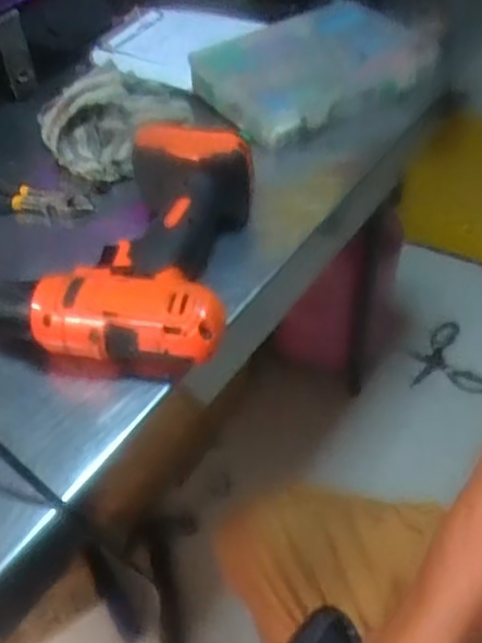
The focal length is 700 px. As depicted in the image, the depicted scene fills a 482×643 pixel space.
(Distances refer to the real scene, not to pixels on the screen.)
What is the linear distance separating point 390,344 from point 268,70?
86.0 cm

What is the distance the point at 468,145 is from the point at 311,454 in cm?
80.4

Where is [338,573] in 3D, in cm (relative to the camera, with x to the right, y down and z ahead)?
(8.4, 21.7, 60.3)

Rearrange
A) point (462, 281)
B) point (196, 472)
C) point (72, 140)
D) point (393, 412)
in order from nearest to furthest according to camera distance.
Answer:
point (72, 140) → point (196, 472) → point (393, 412) → point (462, 281)

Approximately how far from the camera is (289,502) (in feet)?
2.07

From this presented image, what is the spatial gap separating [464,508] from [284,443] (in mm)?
911

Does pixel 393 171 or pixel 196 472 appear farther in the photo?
pixel 196 472

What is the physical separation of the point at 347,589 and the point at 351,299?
0.75 metres

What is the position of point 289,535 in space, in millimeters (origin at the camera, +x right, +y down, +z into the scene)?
(44, 193, 629)

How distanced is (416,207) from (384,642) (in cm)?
133.2

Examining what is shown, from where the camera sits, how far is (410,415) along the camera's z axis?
133.3cm

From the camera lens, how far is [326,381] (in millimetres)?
1321

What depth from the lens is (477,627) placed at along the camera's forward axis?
0.38m

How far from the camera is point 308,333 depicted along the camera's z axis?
126.5 cm

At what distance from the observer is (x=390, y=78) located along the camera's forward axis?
635 millimetres

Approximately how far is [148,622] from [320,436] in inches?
18.87

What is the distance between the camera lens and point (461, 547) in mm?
384

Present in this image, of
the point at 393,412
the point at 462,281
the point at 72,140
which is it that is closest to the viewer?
the point at 72,140

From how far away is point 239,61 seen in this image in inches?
24.11

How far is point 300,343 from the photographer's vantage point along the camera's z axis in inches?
49.92

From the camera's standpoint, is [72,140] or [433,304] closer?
[72,140]

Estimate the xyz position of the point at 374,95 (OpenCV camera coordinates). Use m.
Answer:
(0.118, -0.200, 0.627)

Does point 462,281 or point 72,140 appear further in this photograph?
point 462,281
